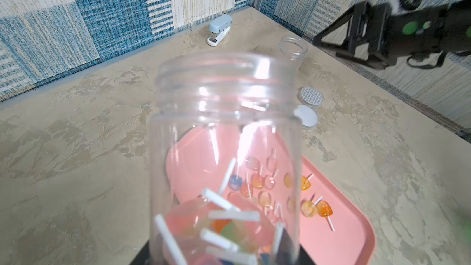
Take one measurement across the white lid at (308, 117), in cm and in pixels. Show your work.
True size ≈ 5.5 cm
Edge pixels: (299, 105), (314, 126)
Apparent size = √((314 - 299)² + (126 - 105)²) = 26 px
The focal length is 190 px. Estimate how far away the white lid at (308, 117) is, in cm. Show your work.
Distance = focal length × true size / apparent size = 190 × 5.5 / 26 = 40.2 cm
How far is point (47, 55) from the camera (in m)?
0.37
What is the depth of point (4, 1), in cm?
28.8
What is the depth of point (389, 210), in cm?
31.9
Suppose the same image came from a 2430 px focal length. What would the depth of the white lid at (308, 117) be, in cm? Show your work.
Distance = focal length × true size / apparent size = 2430 × 5.5 / 26 = 514.0 cm
